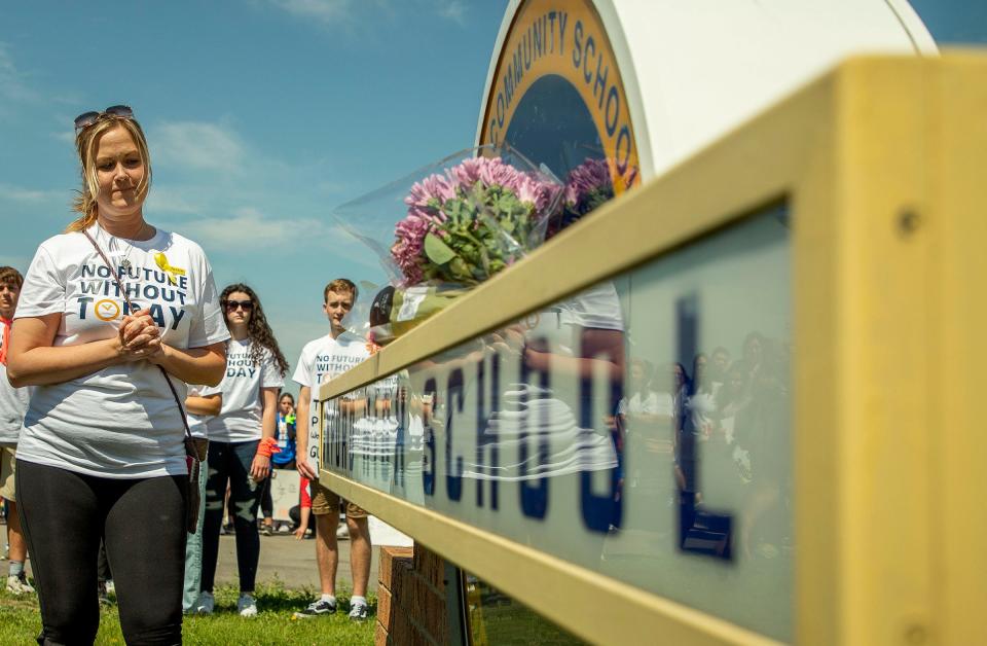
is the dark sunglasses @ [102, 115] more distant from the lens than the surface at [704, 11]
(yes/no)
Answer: yes
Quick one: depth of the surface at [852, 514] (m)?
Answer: Estimated at 2.125 m.
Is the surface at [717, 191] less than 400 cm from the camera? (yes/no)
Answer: yes
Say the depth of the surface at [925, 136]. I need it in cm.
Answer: About 214.1 cm.
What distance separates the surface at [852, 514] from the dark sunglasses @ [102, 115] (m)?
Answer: ~3.111 m
